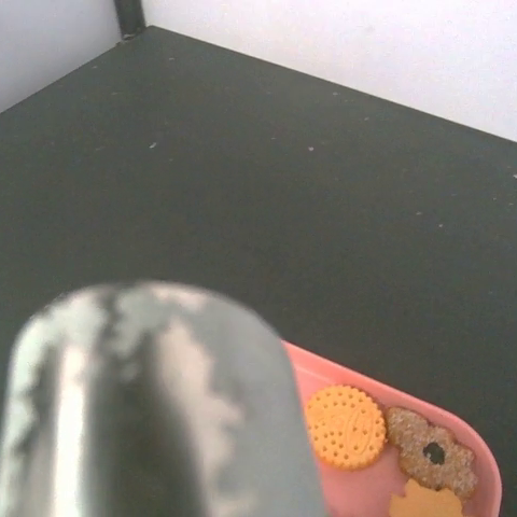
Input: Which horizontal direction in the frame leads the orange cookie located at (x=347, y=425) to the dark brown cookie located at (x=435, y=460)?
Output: Right
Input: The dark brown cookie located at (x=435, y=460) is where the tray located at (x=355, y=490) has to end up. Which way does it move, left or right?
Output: Right
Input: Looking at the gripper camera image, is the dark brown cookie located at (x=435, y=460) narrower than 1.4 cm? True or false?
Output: False
